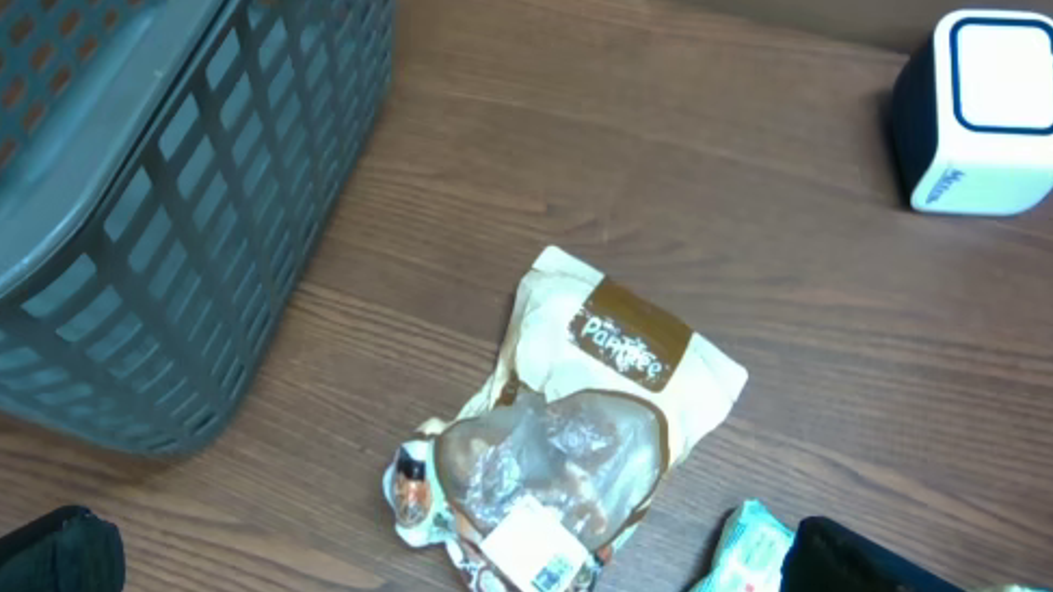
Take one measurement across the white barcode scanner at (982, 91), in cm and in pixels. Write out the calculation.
Actual size ≈ 14.1 cm
Edge pixels: (982, 11), (982, 214)
Size in the image = 214 - 11 = 203 px
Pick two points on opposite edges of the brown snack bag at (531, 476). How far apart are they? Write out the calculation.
Actual size ≈ 20.6 cm
Edge pixels: (463, 576), (650, 305)
Size in the image = √((650 - 463)² + (576 - 305)²) = 329 px
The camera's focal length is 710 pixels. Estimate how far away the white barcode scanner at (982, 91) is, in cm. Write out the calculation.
Distance = focal length × actual size / size in the image = 710 × 14.1 / 203 = 49.3 cm
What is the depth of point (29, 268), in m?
0.20
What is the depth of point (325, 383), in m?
0.46
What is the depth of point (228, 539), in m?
0.41
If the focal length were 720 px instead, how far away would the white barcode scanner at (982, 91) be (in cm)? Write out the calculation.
Distance = focal length × actual size / size in the image = 720 × 14.1 / 203 = 50.0 cm
